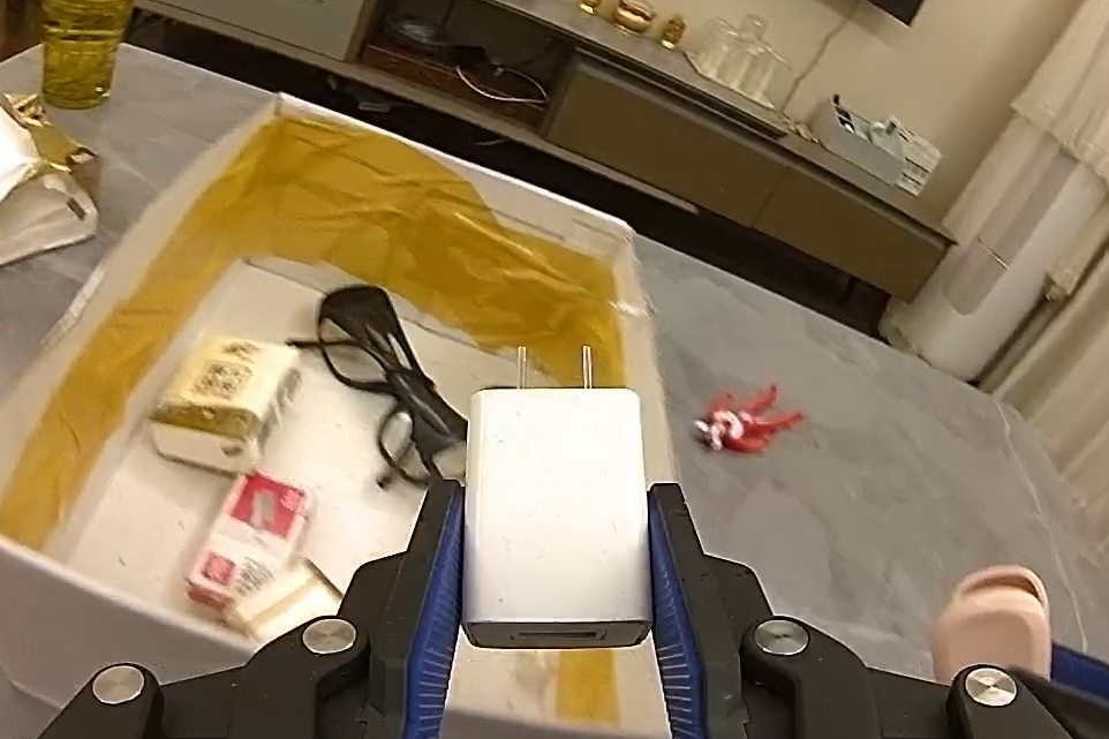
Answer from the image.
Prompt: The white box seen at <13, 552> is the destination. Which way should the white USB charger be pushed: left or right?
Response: Left

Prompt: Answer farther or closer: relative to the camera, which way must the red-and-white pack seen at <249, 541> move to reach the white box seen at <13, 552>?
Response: Closer

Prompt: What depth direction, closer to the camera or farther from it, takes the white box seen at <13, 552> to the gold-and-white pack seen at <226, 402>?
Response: Farther

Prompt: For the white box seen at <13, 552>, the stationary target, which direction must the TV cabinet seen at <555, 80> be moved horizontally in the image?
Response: Left

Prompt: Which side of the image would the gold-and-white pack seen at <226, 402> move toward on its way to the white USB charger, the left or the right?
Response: Right

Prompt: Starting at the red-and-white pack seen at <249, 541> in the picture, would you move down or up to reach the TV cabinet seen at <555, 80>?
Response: Up

